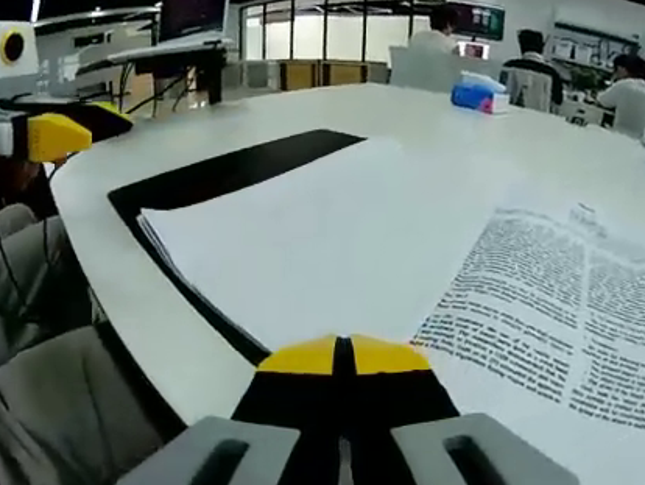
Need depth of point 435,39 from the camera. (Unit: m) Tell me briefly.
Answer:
The range from the camera to point 435,39 is 2.027 m.
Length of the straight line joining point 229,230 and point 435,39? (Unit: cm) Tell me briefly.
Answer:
The 3D distance between point 229,230 and point 435,39 comes to 252.7 cm.
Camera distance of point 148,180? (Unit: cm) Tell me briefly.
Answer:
Looking through the camera, point 148,180 is about 30.3 cm away.
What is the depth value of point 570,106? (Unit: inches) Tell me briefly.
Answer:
Relative to the camera, point 570,106 sits at a depth of 74.1 in.
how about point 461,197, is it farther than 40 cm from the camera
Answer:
No.
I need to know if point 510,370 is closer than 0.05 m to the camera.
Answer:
No.
